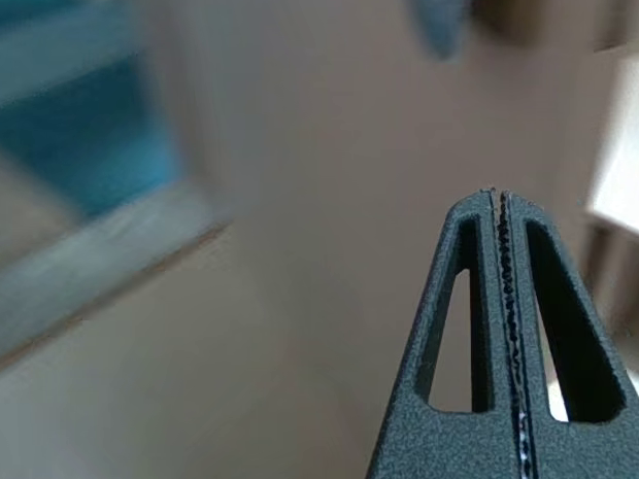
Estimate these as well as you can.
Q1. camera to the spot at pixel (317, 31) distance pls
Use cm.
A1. About 71.6 cm

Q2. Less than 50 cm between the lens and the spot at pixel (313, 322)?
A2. No

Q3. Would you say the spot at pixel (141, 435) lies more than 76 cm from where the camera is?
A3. Yes

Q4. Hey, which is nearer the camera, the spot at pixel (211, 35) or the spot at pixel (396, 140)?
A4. The spot at pixel (396, 140)

